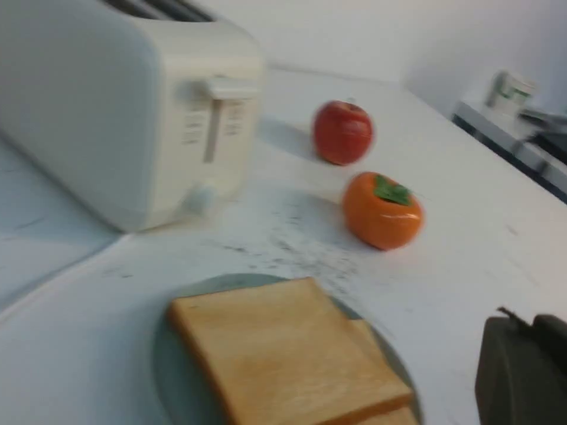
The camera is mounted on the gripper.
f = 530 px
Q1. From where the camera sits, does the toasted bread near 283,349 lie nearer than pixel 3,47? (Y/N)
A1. Y

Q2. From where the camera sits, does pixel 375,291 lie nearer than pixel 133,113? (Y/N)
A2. N

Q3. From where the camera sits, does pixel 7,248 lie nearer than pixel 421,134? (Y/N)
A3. Y

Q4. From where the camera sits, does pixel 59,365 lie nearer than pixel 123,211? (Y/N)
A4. Y

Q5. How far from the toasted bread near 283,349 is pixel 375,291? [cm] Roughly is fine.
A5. 18 cm

